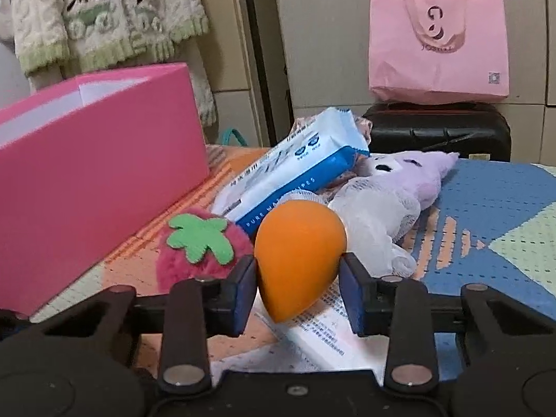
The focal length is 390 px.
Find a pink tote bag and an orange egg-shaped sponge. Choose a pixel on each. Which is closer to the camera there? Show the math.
Pink tote bag: pixel (435, 41), depth ≈ 76.5 cm
Orange egg-shaped sponge: pixel (300, 240), depth ≈ 14.7 cm
Depths: 14.7 < 76.5
Answer: orange egg-shaped sponge
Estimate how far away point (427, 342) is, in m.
0.068
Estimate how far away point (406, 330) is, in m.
0.074
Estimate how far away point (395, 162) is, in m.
0.250
